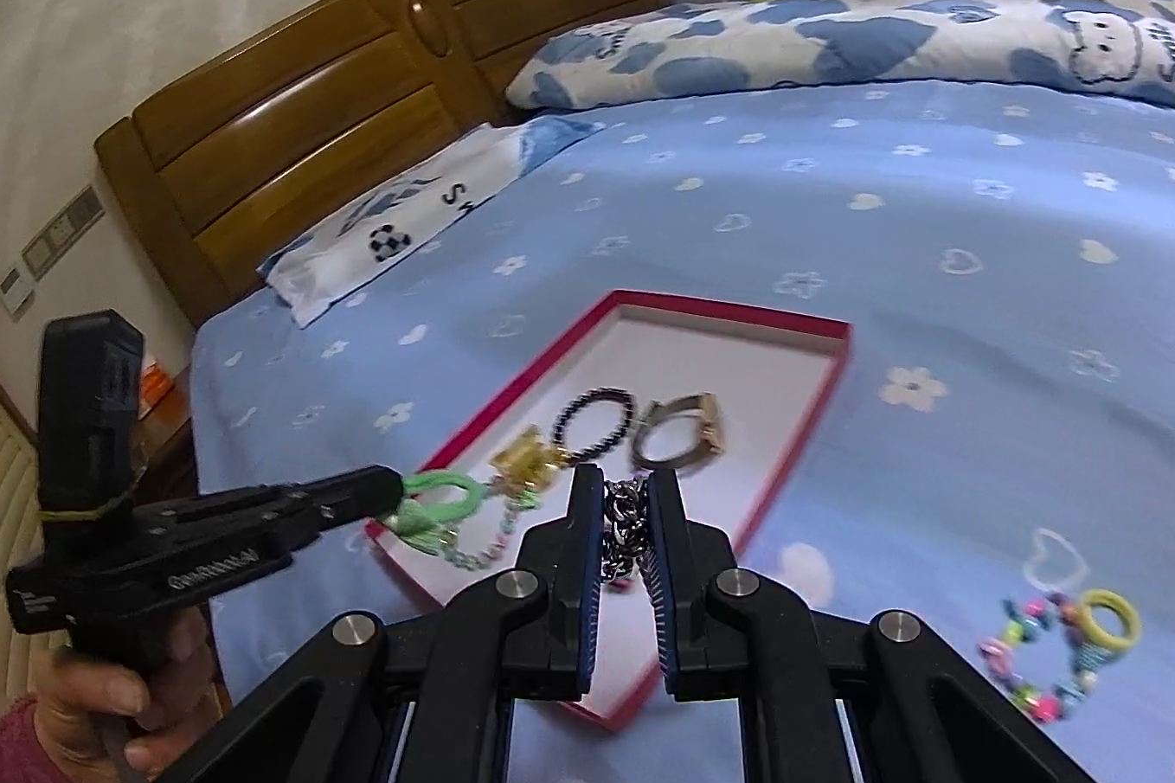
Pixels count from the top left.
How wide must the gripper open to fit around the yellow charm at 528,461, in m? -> It measures about 0.040 meters.
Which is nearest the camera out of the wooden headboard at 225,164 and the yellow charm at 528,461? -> Looks like the yellow charm.
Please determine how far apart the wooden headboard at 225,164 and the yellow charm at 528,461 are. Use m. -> About 1.099 meters apart.
